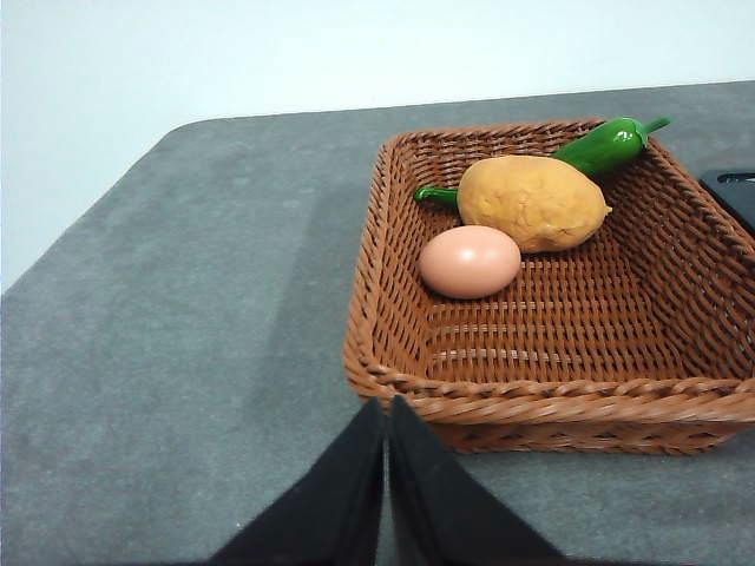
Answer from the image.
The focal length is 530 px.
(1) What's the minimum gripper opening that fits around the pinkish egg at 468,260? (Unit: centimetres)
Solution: 5.9 centimetres
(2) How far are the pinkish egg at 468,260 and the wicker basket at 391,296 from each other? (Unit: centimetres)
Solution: 5.7 centimetres
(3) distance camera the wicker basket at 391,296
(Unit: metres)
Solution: 0.271 metres
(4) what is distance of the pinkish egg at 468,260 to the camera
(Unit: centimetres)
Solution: 30.2 centimetres
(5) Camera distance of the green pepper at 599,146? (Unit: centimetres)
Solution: 36.7 centimetres
